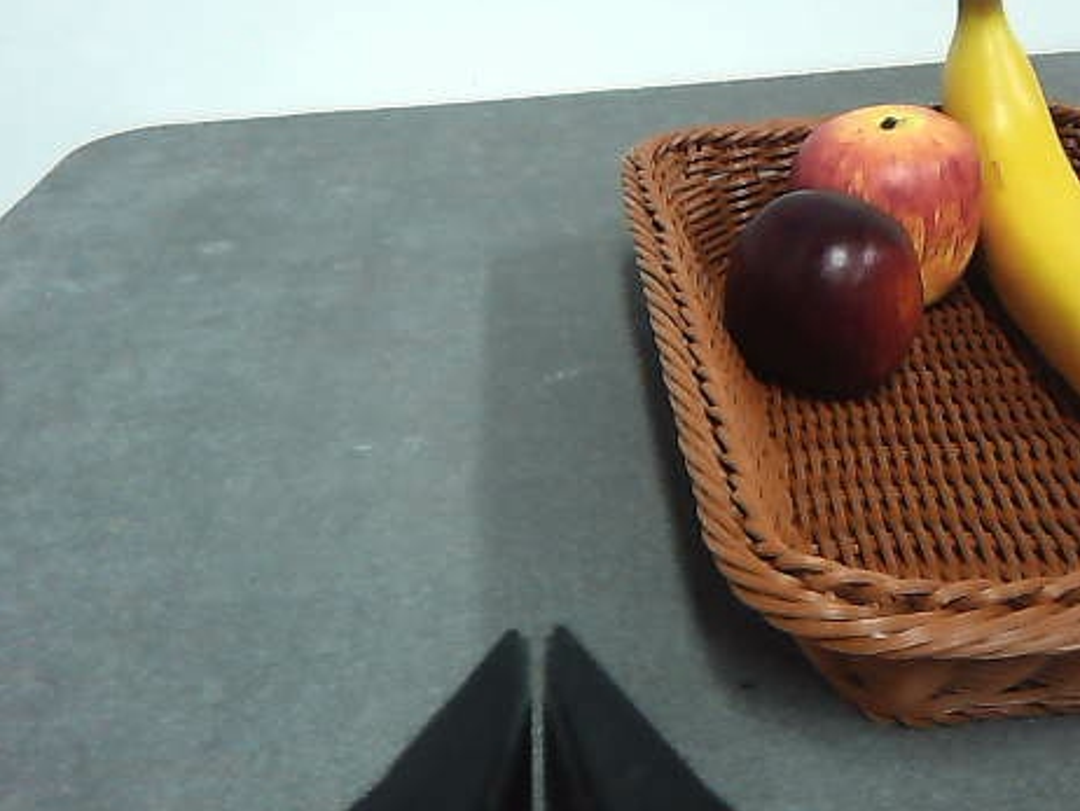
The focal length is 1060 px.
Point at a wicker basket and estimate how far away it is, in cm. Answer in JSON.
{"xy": [975, 545], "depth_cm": 29.2}
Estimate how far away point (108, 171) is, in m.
0.64
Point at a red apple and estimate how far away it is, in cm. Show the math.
Pixel: (903, 157)
Opposite edges: (834, 116), (975, 243)
Span in the image = √((975 − 834)² + (243 − 116)²) = 190 px
Physical span ≈ 6.8 cm
Distance from the camera = focal length × physical span / span in the image = 1060 × 6.8 / 190 = 37.9 cm
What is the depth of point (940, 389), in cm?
35.7
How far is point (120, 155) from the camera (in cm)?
66.8
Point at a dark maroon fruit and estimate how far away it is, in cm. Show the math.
Pixel: (826, 269)
Opposite edges: (727, 273), (921, 312)
Span in the image = √((921 − 727)² + (312 − 273)²) = 198 px
Physical span ≈ 6.2 cm
Distance from the camera = focal length × physical span / span in the image = 1060 × 6.2 / 198 = 33.2 cm
